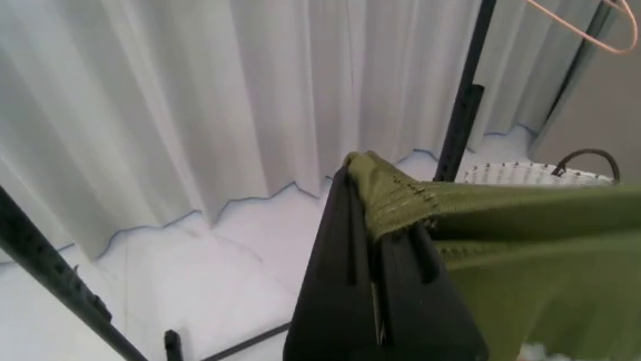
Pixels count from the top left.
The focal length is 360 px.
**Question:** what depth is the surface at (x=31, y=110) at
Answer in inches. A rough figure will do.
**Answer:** 38 inches

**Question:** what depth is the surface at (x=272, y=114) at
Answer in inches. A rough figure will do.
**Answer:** 49 inches

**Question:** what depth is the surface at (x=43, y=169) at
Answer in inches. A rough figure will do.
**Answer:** 41 inches

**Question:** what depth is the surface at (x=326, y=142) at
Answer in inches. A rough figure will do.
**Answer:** 53 inches

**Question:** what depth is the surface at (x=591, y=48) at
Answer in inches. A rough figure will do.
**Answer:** 52 inches

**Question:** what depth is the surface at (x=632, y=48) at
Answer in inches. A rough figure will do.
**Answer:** 46 inches

